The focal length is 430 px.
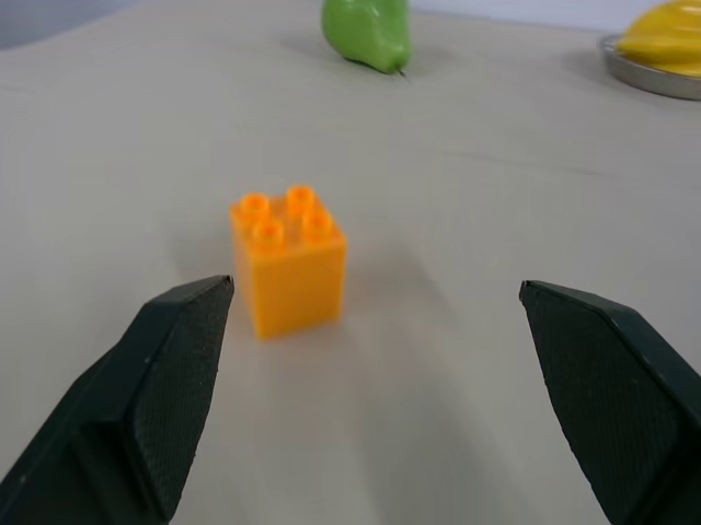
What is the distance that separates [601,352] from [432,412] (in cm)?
7.4

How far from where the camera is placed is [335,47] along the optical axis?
0.38m

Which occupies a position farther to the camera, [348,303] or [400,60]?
[400,60]

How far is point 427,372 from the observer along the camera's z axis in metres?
0.15

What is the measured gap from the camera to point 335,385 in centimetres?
14.8

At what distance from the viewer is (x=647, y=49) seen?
401mm

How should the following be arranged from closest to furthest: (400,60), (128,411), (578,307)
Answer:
(128,411) < (578,307) < (400,60)

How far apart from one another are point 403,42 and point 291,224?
28.2cm

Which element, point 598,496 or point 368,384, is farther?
point 368,384

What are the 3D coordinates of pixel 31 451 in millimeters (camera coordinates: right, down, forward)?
(-40, 24, 54)

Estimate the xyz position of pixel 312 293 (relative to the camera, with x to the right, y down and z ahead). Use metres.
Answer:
(-0.014, 0.011, 0.156)

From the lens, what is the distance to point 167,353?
6.6 centimetres

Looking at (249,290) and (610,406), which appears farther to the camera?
(249,290)

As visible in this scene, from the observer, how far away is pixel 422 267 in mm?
191

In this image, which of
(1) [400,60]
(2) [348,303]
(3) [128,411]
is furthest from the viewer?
(1) [400,60]

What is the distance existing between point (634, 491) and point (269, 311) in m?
0.12

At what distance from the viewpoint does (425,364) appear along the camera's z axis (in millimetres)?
153

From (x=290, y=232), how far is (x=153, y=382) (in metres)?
0.09

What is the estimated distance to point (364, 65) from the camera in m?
0.39

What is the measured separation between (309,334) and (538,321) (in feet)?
0.30

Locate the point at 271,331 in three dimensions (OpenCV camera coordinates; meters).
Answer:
(-0.030, 0.025, 0.161)

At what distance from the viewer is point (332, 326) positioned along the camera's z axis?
0.550 feet
